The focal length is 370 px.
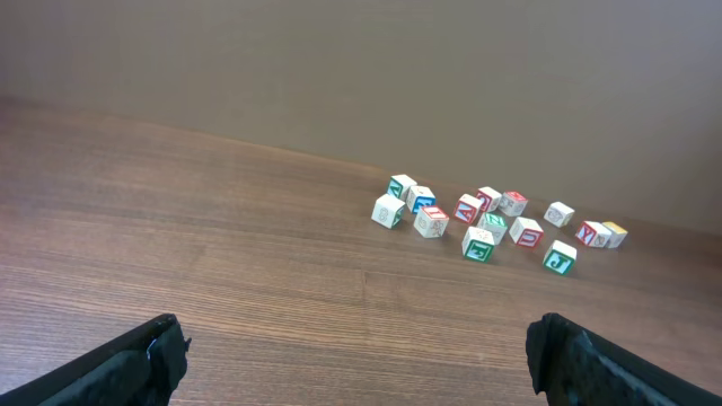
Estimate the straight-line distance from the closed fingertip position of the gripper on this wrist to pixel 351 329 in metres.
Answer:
0.234

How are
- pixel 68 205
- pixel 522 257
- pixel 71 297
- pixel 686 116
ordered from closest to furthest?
pixel 71 297 < pixel 68 205 < pixel 522 257 < pixel 686 116

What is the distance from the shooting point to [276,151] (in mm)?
593

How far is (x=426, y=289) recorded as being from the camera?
0.388 m

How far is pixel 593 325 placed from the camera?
40.3cm

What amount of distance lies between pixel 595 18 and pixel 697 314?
0.434 metres

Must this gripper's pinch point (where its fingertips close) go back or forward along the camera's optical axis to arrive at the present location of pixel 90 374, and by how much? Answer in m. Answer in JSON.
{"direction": "back", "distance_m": 0.031}

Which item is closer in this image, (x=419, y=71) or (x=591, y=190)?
(x=419, y=71)

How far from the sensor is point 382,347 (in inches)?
12.13

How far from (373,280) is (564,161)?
471 mm

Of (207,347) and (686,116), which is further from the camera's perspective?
(686,116)

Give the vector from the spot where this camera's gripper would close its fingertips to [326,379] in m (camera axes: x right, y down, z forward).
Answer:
(-0.026, 0.096, 0.175)

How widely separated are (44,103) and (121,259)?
400 mm

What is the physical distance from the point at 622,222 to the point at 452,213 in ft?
1.283

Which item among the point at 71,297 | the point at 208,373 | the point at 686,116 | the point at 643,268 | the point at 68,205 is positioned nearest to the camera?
the point at 208,373

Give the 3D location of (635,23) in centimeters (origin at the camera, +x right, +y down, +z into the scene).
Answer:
(40.5, -26.9, 53.9)

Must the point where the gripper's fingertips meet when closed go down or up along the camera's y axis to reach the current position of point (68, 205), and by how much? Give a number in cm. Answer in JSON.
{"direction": "up", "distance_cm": 3.2}

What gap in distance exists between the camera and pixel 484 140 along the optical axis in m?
0.626

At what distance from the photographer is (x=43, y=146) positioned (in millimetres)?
445

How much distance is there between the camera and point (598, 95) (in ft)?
1.948

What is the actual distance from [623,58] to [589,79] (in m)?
0.054

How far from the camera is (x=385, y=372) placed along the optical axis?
28.8cm

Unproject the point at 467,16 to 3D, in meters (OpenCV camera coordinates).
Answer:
(0.149, -0.269, 0.522)

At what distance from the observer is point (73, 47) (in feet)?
1.697

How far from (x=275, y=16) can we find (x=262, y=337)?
432mm

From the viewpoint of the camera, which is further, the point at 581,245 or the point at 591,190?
the point at 591,190

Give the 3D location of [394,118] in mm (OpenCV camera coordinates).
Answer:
(50, -138, 598)
